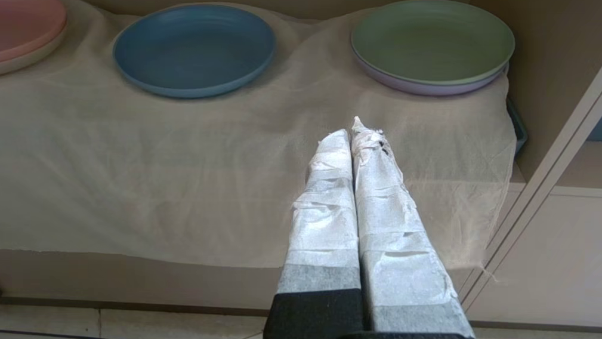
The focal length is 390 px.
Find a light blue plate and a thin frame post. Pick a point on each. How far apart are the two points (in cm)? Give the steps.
Light blue plate: pixel (195, 48), depth: about 50.9 cm
Thin frame post: pixel (586, 123), depth: about 39.6 cm
Gap in the image plane: about 45.6 cm
Depth gap = 50.9 - 39.6 = 11.3 cm
Total distance = sqrt(gap in the image plane^2 + depth gap^2) = sqrt(45.6^2 + 11.3^2) = 47.0 cm
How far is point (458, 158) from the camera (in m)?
0.440
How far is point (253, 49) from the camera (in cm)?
50.0
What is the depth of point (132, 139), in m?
0.430
